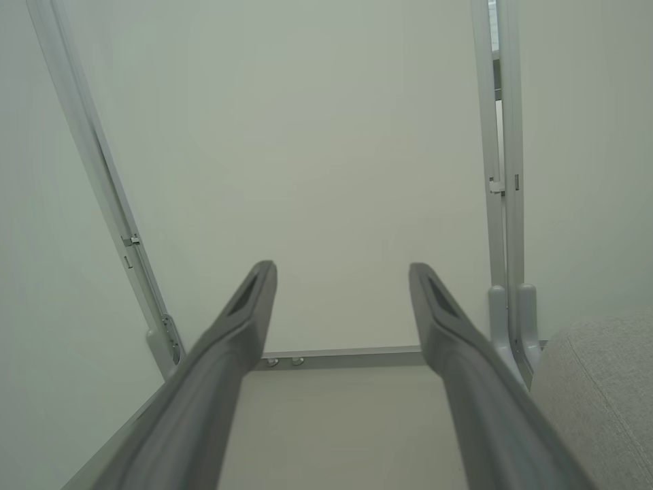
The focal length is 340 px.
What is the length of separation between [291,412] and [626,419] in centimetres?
73.3

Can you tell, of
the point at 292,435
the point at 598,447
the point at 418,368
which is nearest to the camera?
the point at 598,447

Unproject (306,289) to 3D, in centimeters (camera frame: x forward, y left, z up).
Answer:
(91.8, 5.5, -12.3)

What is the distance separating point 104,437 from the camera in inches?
30.14

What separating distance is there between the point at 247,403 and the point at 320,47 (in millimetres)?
932

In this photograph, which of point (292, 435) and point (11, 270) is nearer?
point (11, 270)

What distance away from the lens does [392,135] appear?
75.2 centimetres

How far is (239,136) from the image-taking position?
0.83 m

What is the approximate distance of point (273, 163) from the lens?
32.76 inches

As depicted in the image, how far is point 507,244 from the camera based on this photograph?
764mm

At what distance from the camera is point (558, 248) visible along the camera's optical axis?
73.8 centimetres

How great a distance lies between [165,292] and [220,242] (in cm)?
26.9

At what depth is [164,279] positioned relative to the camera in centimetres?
101.3

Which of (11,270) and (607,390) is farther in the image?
(11,270)

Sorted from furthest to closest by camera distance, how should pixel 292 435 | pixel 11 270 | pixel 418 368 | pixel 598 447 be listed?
1. pixel 418 368
2. pixel 292 435
3. pixel 11 270
4. pixel 598 447

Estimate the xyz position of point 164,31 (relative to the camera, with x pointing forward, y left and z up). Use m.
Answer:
(0.791, 0.390, 0.516)

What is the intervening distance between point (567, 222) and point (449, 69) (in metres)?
0.42

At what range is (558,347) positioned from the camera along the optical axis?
45.2 centimetres

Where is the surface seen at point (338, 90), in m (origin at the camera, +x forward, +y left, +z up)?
(0.750, -0.027, 0.348)

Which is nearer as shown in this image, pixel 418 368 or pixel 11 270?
pixel 11 270

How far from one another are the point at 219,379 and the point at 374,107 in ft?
2.50

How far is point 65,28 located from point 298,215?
2.433 feet

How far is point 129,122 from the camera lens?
0.88 meters
